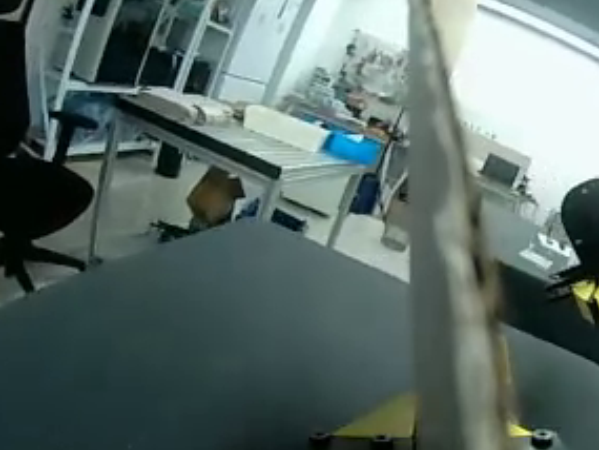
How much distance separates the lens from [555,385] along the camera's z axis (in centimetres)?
50.7

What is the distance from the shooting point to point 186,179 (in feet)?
10.834

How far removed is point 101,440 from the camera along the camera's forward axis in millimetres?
262

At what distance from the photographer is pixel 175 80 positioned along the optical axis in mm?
3225

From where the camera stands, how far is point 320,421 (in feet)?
1.158

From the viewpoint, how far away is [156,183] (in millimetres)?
3025

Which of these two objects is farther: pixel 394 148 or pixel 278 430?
pixel 394 148

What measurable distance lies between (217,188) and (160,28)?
184.3cm

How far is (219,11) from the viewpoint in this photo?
10.978 feet

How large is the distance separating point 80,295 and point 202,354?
0.468 ft

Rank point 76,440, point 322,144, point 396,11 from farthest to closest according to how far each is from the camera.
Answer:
point 396,11
point 322,144
point 76,440

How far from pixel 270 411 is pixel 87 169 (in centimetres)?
277.3

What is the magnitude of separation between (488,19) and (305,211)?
2.806 metres

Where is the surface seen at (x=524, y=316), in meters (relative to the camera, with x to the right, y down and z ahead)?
(0.583, 0.245, 1.040)

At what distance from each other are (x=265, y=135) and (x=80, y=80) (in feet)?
4.737

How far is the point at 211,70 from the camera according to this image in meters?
3.592

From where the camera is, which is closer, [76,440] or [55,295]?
[76,440]

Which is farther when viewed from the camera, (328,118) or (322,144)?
(328,118)

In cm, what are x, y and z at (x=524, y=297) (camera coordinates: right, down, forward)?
(58.0, 19.3, 103.7)

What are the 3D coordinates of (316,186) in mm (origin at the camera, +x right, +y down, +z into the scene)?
(147, -347, 3995)

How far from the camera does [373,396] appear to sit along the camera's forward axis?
0.405 m

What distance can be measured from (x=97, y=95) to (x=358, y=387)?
274.1 cm

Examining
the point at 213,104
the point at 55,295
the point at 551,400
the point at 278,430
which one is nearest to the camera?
the point at 278,430
